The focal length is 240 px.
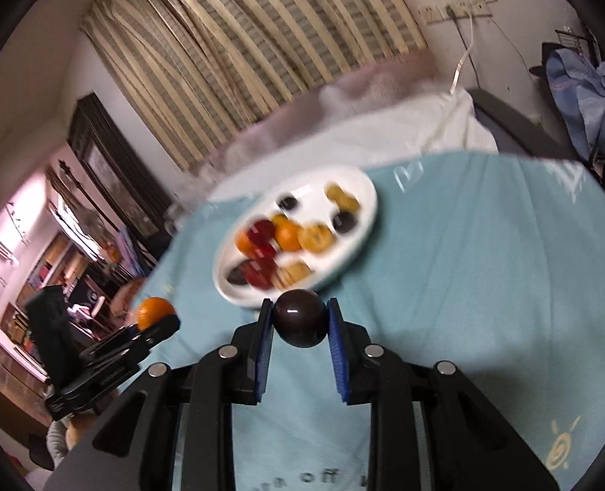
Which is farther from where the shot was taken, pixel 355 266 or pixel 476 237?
pixel 355 266

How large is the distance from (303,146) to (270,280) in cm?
46.6

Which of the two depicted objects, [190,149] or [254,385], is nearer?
[254,385]

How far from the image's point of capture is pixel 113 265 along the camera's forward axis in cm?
231.5

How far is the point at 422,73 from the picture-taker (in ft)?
2.389

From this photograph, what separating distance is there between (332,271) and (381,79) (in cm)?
98.3

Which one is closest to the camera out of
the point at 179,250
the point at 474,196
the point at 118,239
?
the point at 474,196

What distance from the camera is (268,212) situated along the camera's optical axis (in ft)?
1.409

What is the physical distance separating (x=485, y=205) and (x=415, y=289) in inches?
4.34

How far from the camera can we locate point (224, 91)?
84.5 centimetres

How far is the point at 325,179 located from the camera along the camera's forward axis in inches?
15.12

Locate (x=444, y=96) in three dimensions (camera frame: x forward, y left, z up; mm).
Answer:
(400, -321, 338)

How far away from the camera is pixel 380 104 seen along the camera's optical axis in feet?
2.952

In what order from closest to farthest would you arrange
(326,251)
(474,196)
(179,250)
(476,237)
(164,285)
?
(476,237) → (474,196) → (326,251) → (164,285) → (179,250)

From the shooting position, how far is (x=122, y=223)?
5.673 feet

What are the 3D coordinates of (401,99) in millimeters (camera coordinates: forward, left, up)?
(851, -434, 641)

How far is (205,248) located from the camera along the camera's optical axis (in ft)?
1.694

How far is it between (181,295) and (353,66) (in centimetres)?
97.9

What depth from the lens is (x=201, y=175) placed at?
4.699 feet

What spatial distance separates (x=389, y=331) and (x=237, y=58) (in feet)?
3.335

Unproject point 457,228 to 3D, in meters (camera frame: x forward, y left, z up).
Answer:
(0.188, -0.142, 0.016)

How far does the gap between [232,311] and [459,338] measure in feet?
0.913
